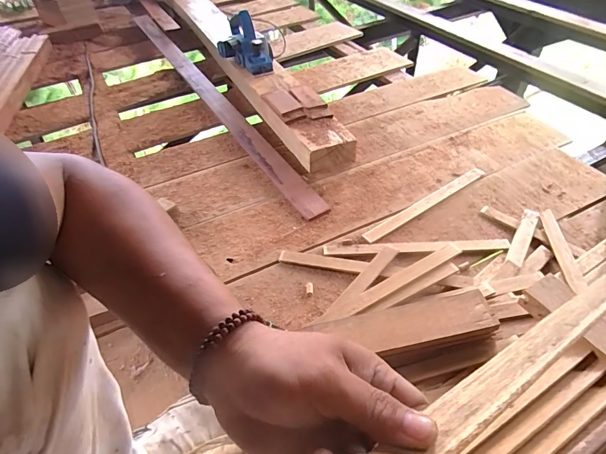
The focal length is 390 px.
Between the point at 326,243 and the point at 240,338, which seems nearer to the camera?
the point at 240,338

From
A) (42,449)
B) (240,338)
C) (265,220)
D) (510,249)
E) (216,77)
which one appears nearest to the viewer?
(240,338)

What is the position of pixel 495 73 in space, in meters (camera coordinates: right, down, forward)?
(1.205, -0.969, 2.401)

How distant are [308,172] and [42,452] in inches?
31.58

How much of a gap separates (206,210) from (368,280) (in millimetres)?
430

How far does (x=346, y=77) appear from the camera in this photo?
1.360 m

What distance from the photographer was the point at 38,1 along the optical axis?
177.4 cm

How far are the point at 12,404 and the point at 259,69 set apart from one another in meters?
1.169

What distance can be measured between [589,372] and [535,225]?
15.56 inches

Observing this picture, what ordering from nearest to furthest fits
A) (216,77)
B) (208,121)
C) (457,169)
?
1. (457,169)
2. (208,121)
3. (216,77)

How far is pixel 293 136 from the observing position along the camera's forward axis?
1.029 metres

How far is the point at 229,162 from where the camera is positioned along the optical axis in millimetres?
1060

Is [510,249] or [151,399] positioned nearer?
[151,399]

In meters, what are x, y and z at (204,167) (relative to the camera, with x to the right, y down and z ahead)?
(-0.270, -0.165, 1.059)

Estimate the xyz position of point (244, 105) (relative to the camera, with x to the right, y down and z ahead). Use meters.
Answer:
(-0.200, -0.415, 1.311)

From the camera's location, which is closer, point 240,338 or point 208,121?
point 240,338

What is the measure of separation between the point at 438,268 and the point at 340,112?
0.652 meters

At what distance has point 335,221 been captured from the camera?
89.0 cm

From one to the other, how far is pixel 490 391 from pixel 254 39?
1.206m

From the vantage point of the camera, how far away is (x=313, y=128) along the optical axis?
102.7cm

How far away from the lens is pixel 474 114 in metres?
1.196

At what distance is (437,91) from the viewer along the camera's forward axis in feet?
4.237

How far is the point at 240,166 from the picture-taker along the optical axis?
1041mm
